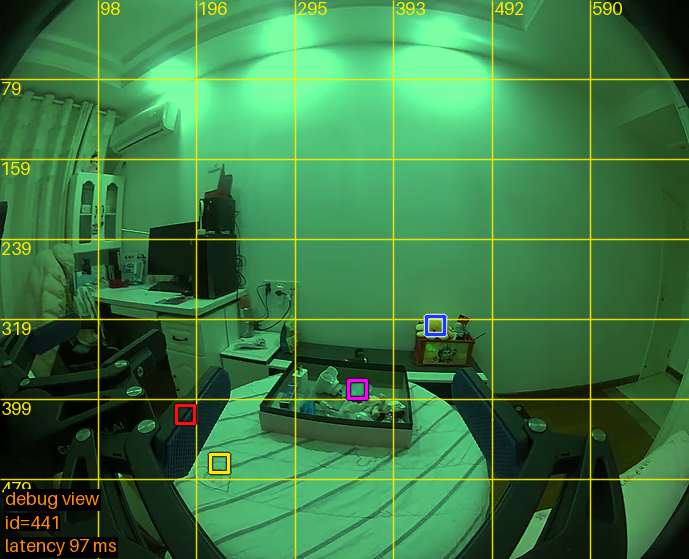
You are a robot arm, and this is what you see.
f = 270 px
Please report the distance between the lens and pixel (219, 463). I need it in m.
0.344
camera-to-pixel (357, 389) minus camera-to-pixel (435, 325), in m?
-0.812
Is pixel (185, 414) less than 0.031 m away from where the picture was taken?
no
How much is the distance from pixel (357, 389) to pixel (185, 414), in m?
0.513
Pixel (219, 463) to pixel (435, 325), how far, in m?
1.254
